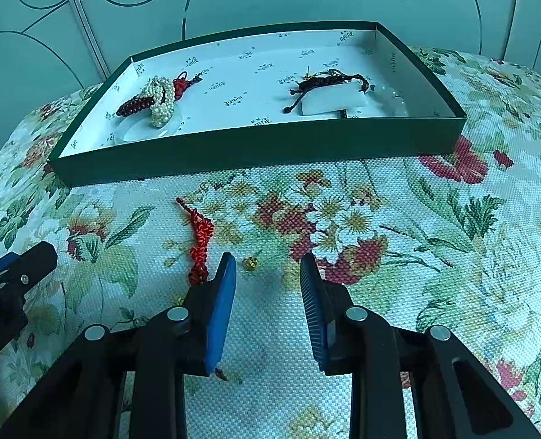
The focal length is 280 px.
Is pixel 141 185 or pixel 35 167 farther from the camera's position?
pixel 35 167

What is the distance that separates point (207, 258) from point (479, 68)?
40.3 centimetres

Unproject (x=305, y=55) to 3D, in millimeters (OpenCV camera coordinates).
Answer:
(41, -190, 282)

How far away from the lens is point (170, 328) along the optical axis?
7.4 cm

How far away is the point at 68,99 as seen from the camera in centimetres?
34.3

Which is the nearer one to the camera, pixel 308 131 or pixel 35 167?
pixel 308 131

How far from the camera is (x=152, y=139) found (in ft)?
0.542

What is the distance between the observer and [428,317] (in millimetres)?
118

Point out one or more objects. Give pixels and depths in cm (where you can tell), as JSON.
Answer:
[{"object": "small gold bead", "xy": [252, 263], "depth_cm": 15.0}, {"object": "green tray", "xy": [251, 148], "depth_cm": 17.4}, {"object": "dark cord bracelet", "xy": [327, 83]}, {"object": "red braided bracelet", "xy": [200, 240]}, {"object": "floral cloth", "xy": [494, 240], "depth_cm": 13.2}]

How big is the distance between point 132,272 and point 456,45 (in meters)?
0.527

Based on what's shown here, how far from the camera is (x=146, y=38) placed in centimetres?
33.4

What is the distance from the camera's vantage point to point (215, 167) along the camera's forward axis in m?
0.189

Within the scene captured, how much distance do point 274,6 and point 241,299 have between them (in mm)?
371

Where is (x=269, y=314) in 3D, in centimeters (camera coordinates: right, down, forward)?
(0.0, 4.7, 13.3)

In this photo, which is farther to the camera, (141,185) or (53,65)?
(53,65)

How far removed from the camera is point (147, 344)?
0.217ft

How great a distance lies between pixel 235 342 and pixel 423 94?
237mm

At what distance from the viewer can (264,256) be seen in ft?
0.497
